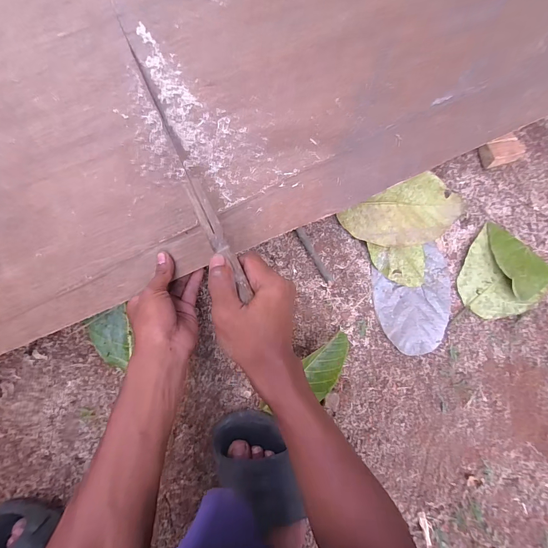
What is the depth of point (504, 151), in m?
0.463
